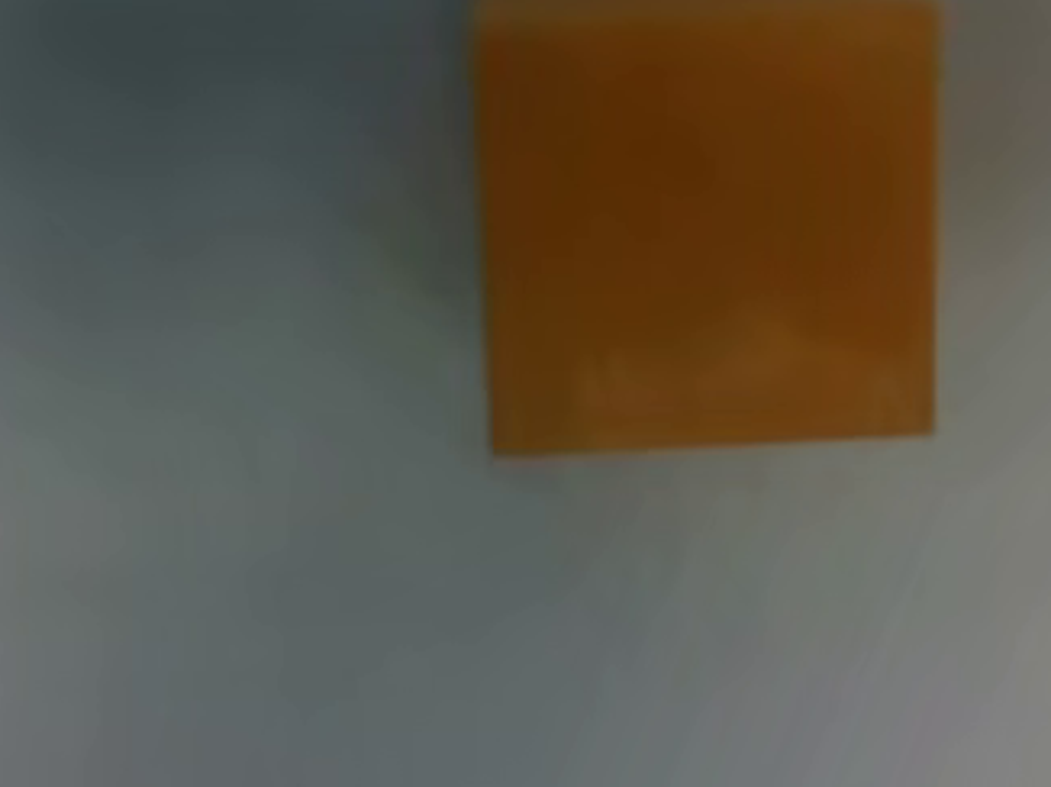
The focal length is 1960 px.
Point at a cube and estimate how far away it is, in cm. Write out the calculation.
Position in the image: (710, 195)
Opposite edges: (479, 208), (940, 185)
Apparent size = sqrt((940 - 479)**2 + (208 - 185)**2) = 462 px
Actual size ~ 4.3 cm
Distance from the camera = focal length * actual size / apparent size = 1960 * 4.3 / 462 = 18.2 cm
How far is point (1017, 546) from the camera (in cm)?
24.2
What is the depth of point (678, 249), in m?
0.19
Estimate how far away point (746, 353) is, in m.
0.19
